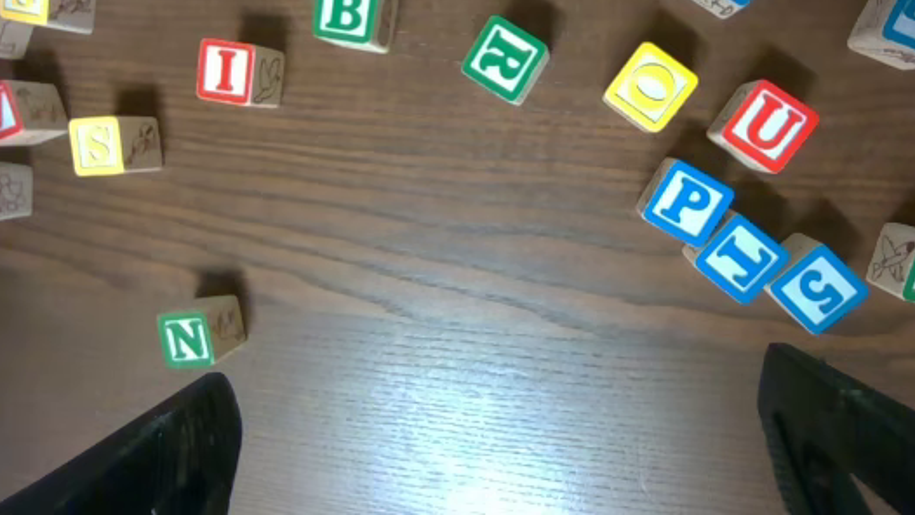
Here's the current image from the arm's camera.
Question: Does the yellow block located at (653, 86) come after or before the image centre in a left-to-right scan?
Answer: After.

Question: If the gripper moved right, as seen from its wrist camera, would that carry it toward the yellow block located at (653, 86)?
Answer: Yes.

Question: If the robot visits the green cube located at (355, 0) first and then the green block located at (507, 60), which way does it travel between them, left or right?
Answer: Right.

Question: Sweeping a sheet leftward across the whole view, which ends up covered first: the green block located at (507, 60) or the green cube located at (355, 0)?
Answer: The green block.

